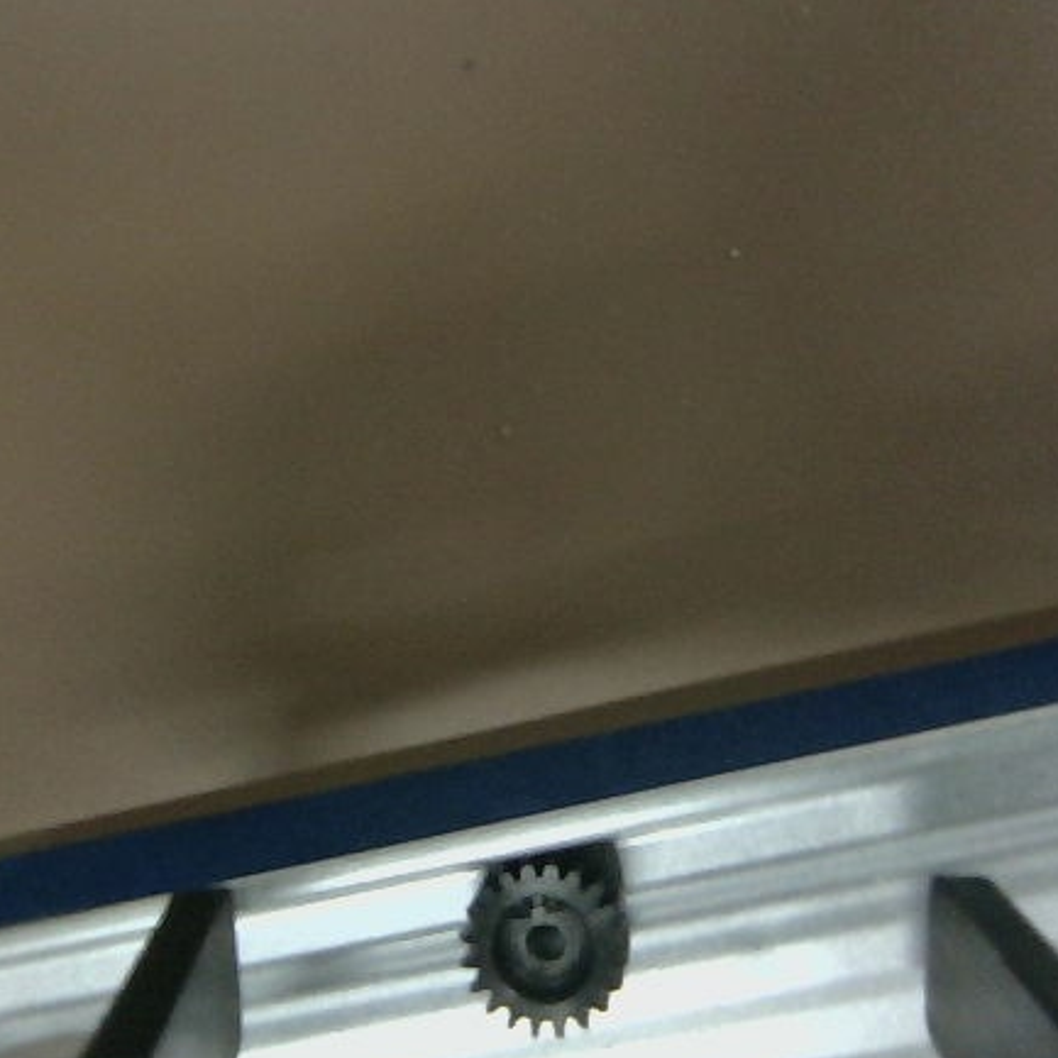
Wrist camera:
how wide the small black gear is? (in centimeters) 2.0
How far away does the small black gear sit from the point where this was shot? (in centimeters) 14.8
